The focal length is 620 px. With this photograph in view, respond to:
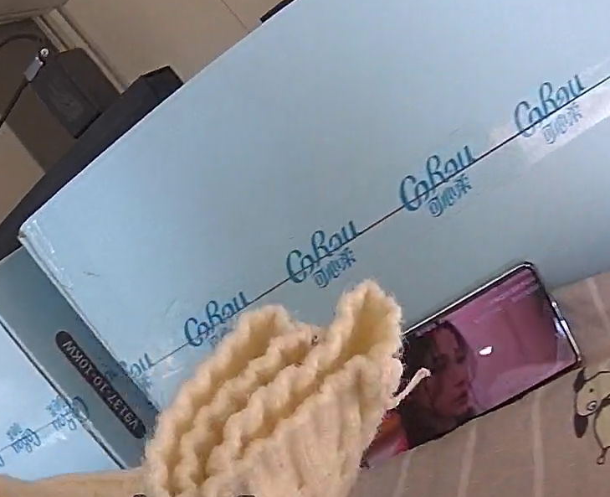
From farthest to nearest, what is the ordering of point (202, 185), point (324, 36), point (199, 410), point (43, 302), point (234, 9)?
point (234, 9) > point (43, 302) > point (202, 185) > point (324, 36) > point (199, 410)

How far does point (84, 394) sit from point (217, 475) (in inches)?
16.20

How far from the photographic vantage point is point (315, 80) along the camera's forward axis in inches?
14.42

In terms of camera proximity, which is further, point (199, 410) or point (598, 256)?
point (598, 256)

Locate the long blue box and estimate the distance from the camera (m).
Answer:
[417,137], 0.369 m

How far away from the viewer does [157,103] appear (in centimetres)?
41.3

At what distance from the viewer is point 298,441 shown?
0.412ft

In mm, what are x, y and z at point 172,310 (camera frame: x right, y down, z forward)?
(-89, 42, 416)

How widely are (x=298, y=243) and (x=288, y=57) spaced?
0.379 ft

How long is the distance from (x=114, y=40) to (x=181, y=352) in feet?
13.425

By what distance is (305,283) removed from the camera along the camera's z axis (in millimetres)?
401

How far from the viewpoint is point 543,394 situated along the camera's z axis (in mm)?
328

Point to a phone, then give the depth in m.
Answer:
(476, 372), 0.377 m

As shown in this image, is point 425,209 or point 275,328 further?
point 425,209

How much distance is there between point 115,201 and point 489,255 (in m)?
0.243

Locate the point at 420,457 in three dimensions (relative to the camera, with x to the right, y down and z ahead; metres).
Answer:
(0.072, 0.121, 0.355)

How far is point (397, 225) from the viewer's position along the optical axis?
38.4 centimetres

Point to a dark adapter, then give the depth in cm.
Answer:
(66,83), 44.7 cm

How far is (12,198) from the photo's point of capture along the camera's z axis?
2.975m

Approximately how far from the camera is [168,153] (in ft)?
1.271
